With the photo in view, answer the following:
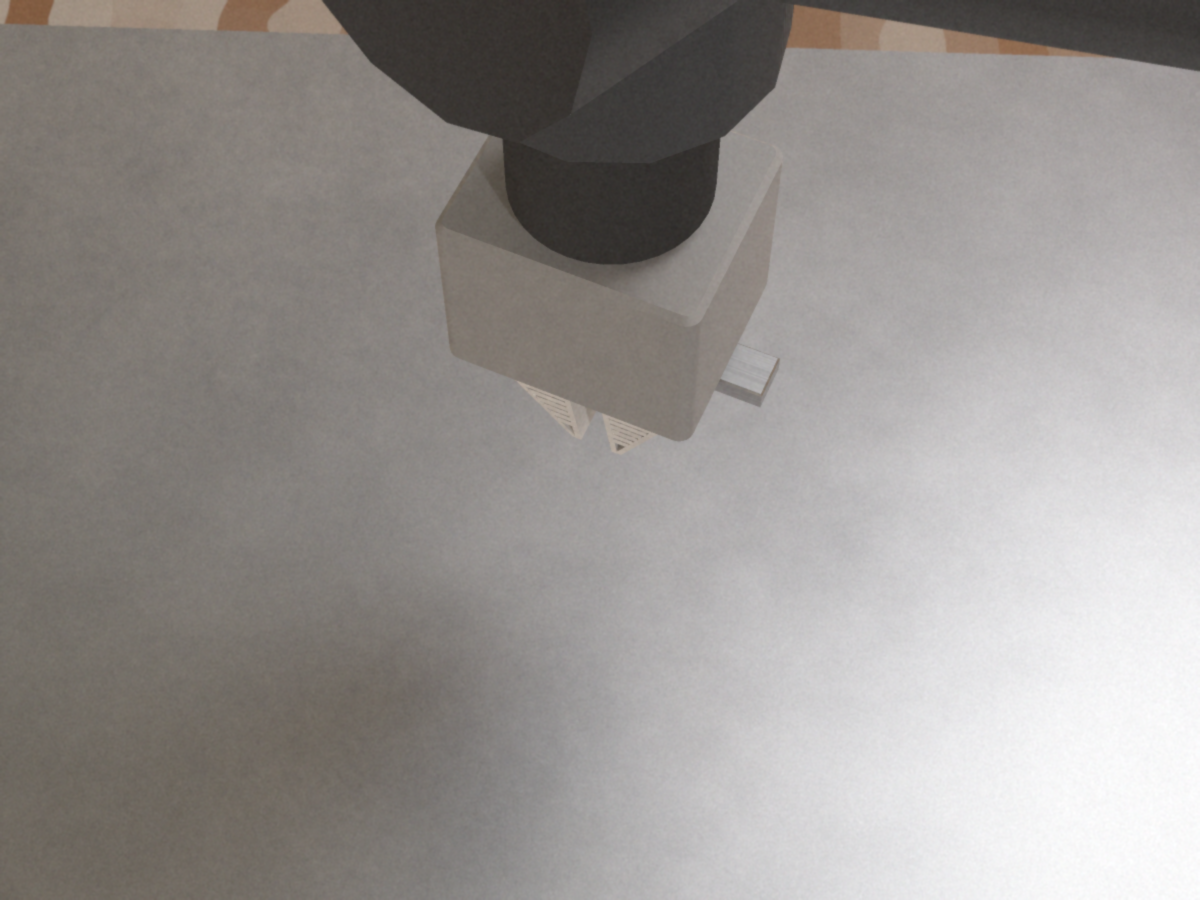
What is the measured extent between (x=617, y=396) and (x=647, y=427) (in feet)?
0.04

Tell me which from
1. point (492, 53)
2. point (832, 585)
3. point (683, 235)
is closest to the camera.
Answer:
point (492, 53)

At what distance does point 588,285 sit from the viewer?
44.8 cm

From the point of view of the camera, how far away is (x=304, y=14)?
2001 millimetres

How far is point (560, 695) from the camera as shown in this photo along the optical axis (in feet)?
1.95

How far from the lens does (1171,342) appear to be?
2.215ft

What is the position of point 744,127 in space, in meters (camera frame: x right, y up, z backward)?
(0.054, 0.121, -0.733)

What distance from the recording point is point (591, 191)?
1.390 feet

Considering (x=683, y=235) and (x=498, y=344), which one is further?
(x=498, y=344)

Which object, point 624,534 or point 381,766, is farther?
point 624,534

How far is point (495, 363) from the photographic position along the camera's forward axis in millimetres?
494

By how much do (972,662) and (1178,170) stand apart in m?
0.23

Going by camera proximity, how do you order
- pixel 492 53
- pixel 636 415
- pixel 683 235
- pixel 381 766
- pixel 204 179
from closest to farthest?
pixel 492 53, pixel 683 235, pixel 636 415, pixel 381 766, pixel 204 179

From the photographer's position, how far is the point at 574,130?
387mm

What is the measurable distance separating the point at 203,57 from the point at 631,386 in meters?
0.35

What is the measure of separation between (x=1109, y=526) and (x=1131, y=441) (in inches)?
1.42

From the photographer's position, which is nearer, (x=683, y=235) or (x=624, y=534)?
(x=683, y=235)

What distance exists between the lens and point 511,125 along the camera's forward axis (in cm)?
34.8

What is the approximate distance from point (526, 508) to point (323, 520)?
0.214ft

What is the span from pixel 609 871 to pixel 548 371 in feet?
0.52

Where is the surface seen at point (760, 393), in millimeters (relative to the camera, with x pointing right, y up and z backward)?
(41, 14, -497)

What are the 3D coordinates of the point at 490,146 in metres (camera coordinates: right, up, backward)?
(-0.026, 0.072, -0.467)

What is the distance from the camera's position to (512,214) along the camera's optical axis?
0.46 meters
